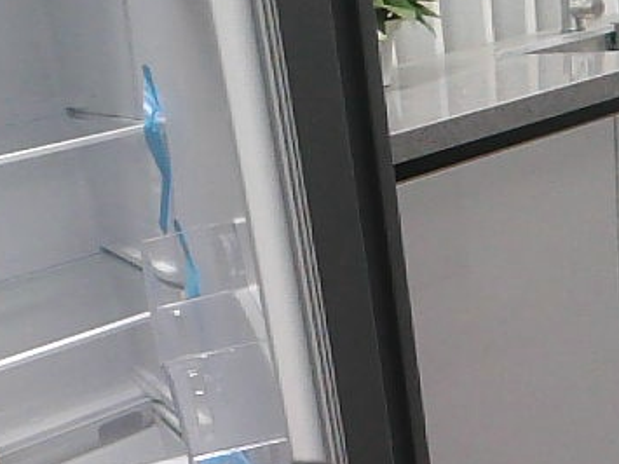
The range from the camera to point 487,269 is 129 cm.
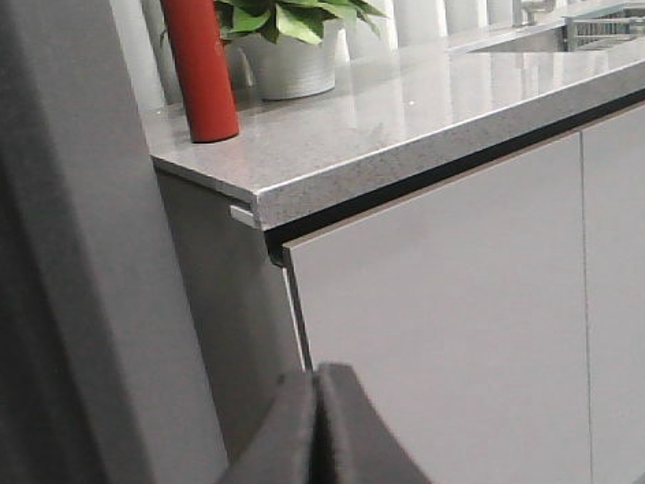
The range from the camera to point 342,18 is 103 cm.
